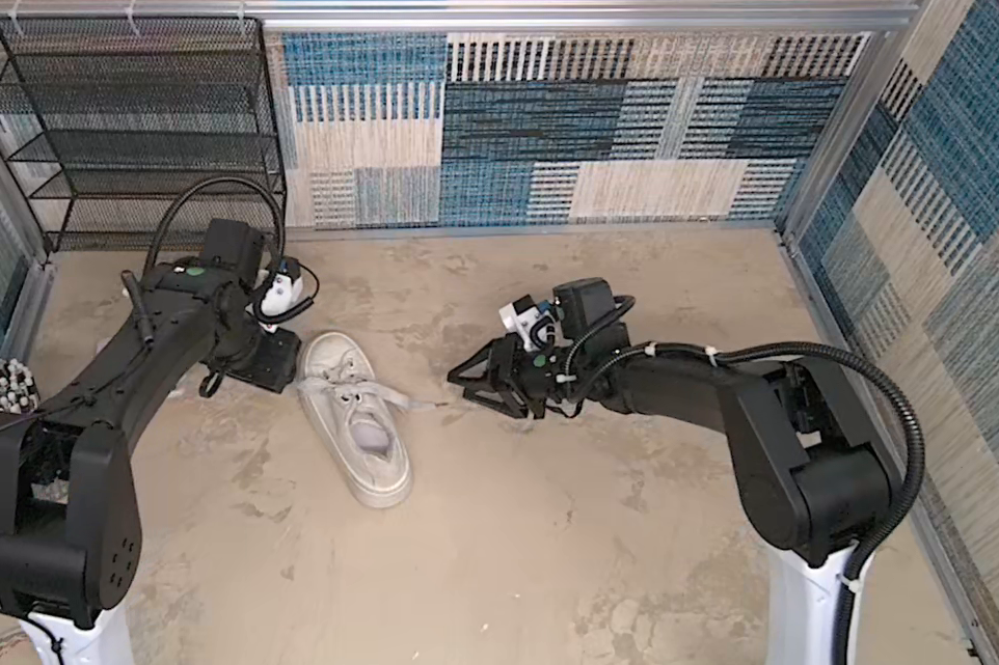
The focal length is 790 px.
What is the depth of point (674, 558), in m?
0.903
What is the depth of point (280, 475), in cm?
96.9
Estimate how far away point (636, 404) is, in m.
0.761
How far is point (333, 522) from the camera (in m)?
0.943
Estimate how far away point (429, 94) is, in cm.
108.3
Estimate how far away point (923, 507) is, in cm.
98.3
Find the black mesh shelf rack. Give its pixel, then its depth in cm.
(122, 135), 111.9 cm
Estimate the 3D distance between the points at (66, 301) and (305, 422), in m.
0.432
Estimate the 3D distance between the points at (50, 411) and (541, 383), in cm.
54.2
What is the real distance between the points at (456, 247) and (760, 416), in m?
0.698
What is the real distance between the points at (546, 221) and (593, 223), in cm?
7.7
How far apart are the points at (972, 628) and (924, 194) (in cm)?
50.9
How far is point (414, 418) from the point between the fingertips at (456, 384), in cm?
8.0
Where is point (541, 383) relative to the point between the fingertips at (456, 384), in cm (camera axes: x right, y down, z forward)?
8.9, -1.0, -8.8
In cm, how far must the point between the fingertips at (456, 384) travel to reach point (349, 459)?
16.5
